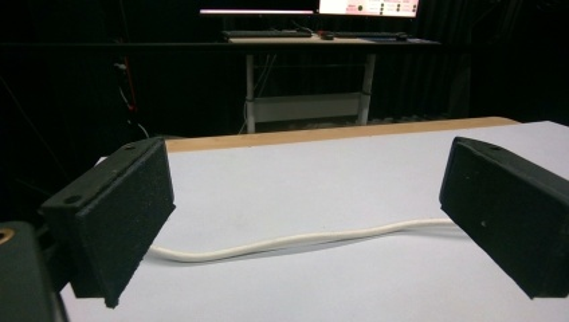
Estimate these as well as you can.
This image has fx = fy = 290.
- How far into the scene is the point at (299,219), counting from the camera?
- about 29.1 cm
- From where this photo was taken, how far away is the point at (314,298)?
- about 20.8 cm
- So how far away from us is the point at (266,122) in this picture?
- about 201.5 cm
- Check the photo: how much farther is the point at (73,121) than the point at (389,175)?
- about 85.0 cm
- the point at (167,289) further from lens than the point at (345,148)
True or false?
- false
